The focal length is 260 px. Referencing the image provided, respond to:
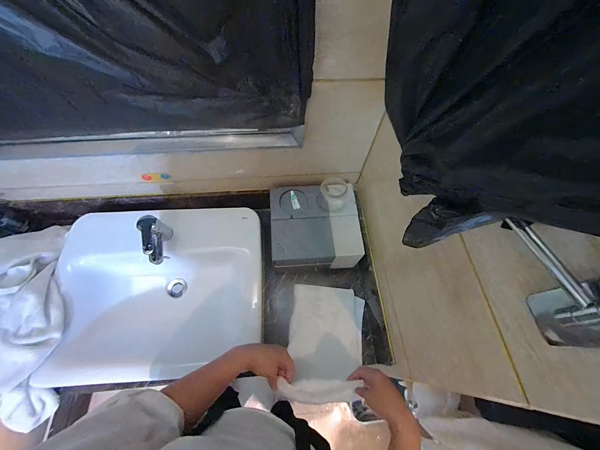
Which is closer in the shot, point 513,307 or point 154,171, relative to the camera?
point 513,307

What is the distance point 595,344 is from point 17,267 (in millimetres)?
1012

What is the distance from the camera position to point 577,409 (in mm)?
236

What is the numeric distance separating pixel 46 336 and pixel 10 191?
40.9 cm

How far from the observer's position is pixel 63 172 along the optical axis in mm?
670

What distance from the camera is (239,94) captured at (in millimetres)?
491

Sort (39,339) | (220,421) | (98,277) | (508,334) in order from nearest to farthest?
1. (508,334)
2. (220,421)
3. (39,339)
4. (98,277)

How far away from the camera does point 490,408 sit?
588 mm

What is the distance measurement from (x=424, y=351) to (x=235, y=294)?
479 millimetres

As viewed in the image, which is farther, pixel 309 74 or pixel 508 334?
pixel 309 74

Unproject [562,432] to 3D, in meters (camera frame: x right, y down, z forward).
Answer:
(0.452, 0.358, 0.448)

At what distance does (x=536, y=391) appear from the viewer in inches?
10.65

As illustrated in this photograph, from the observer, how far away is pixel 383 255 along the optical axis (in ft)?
2.202

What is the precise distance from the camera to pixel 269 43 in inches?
16.48

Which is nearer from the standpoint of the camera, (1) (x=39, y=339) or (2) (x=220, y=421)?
(2) (x=220, y=421)

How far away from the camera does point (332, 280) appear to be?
80.8 centimetres

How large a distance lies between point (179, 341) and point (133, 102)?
56.8 centimetres

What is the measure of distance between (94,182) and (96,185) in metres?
0.012

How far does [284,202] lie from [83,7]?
0.533 meters

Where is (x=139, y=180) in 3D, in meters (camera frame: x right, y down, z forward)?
(-0.446, -0.123, 0.720)

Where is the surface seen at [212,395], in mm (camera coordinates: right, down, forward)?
(-142, 277, 421)

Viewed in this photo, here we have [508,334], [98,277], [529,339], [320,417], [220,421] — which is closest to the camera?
[529,339]

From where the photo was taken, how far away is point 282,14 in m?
0.385
